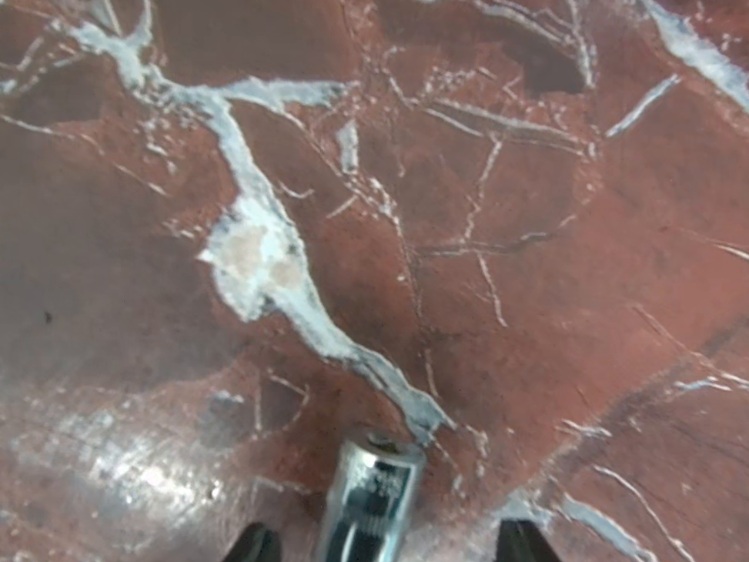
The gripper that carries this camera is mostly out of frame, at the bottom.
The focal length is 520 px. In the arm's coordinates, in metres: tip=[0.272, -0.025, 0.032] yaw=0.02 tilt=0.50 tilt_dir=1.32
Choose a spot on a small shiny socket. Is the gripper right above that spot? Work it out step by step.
Small shiny socket: at (370, 514)
Spot straight below the gripper: (381, 523)
Offset right in the picture ≈ -0.002 m
Offset up in the picture ≈ 0.002 m
Picture right, in the arm's axes = (cos(yaw), sin(yaw)) = (cos(0.02), sin(0.02)) = (1.000, 0.020)
Picture up, in the arm's axes = (-sin(yaw), cos(yaw)) = (-0.020, 1.000)
Move = offset right × picture right + offset up × picture up = -0.002 × (1.000, 0.020) + 0.002 × (-0.020, 1.000) = (-0.002, 0.002) m
Target = tip + move = (0.272, -0.025) + (-0.002, 0.002) = (0.270, -0.023) m
Length of the move = √((-0.002)² + 0.002²) = 0.003 m
Lined up (within 0.02 m)? 0.003 < 0.02, so yes
